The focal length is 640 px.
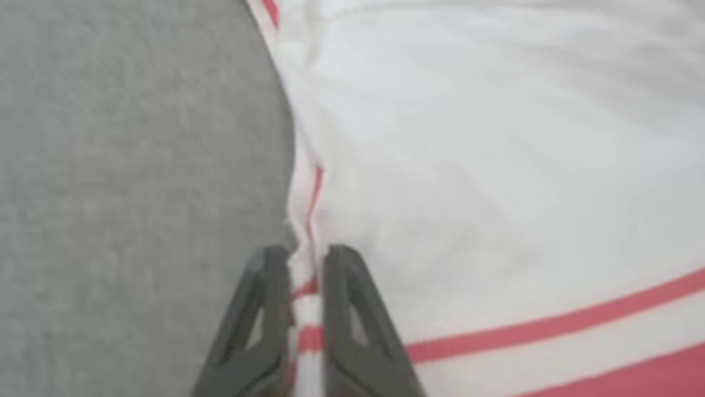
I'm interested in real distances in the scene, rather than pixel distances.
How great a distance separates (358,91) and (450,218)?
4.0 centimetres

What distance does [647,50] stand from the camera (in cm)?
16.1

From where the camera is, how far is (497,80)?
6.21 inches

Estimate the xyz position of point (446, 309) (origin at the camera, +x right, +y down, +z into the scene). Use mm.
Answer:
(18, 21, 123)

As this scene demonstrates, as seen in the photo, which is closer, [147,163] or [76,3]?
[147,163]

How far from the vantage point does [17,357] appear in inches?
4.71

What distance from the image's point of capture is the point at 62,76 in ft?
0.52

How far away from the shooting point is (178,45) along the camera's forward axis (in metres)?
0.17

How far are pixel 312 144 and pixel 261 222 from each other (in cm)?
2.1

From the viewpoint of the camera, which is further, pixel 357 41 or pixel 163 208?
pixel 357 41

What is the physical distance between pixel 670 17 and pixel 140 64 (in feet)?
0.43

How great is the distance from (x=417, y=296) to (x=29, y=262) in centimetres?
8.1

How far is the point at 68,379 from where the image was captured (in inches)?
4.68

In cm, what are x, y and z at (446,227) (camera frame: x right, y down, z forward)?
(1.9, 0.6, 13.2)

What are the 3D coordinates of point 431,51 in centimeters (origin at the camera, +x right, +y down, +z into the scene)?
(1.9, -3.6, 16.2)

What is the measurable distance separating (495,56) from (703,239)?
0.203 ft

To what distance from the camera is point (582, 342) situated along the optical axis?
0.12 m

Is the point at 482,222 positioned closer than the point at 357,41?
Yes

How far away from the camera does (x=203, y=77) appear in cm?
16.2

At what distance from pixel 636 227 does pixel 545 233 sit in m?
0.02

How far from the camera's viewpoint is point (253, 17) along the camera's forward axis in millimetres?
176
